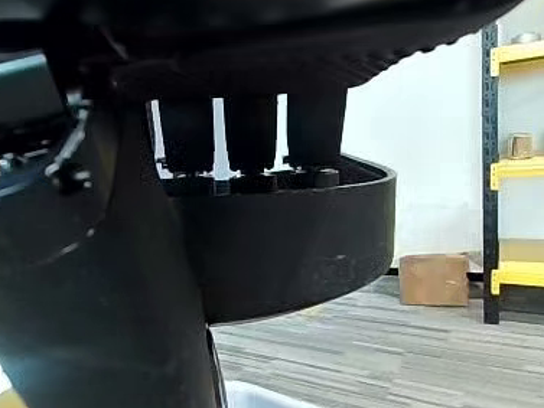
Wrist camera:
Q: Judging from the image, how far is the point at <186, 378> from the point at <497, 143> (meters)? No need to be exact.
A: around 1.7m
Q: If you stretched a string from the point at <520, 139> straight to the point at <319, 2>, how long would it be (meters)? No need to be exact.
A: around 1.7m
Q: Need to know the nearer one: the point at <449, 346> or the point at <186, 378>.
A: the point at <186, 378>
